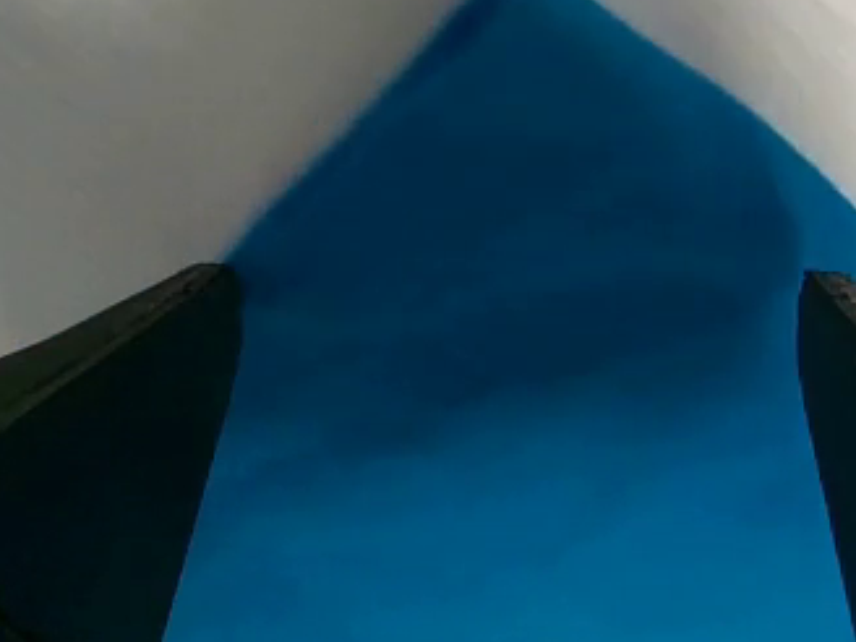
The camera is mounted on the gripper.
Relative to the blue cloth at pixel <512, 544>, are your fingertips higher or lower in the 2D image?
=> higher
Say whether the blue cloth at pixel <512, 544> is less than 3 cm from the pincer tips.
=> no
